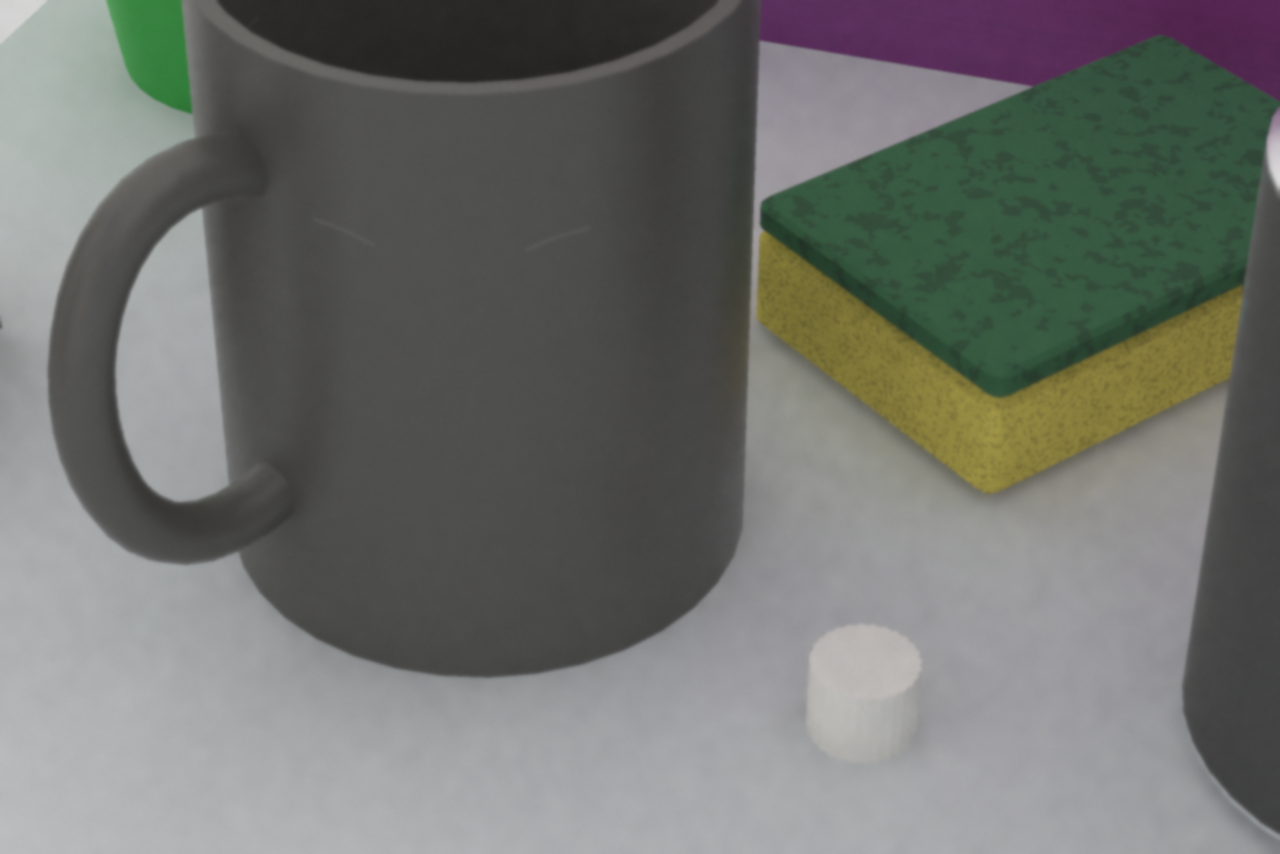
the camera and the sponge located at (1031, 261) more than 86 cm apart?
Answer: No.
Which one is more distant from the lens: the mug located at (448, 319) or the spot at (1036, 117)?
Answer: The spot at (1036, 117).
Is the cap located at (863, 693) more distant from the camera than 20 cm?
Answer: Yes.
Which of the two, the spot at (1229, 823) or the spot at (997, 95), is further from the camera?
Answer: The spot at (997, 95).
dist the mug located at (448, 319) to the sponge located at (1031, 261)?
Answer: 13.1 cm.
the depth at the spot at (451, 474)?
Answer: 46.5 cm.
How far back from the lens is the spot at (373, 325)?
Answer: 45.0 cm.
